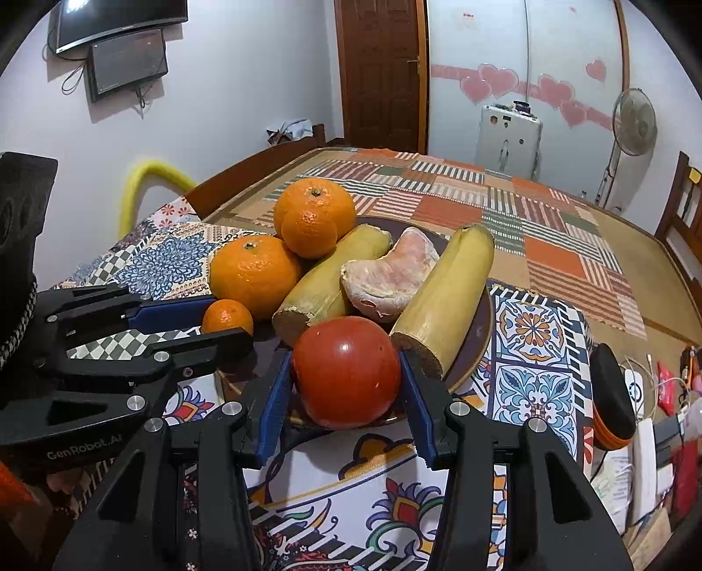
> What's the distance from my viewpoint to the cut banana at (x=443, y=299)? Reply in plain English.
The cut banana at (x=443, y=299) sits about 0.130 m away.
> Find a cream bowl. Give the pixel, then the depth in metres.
I can't spot any cream bowl.
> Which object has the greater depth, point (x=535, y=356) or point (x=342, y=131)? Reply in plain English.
Point (x=342, y=131) is farther.
